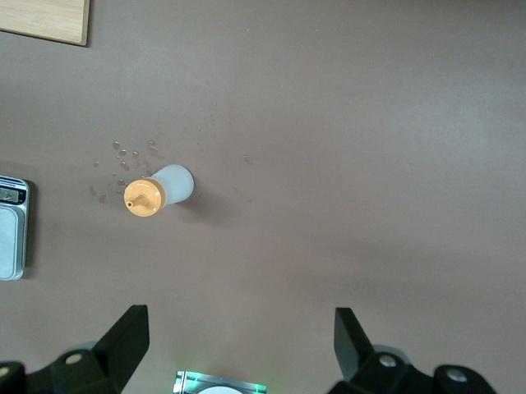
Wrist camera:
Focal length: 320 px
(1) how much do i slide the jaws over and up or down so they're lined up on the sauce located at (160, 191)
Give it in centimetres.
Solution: 13.4 left, 3.6 up
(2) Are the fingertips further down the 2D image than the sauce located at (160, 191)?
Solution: yes
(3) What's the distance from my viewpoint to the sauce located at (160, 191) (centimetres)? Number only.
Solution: 44.8
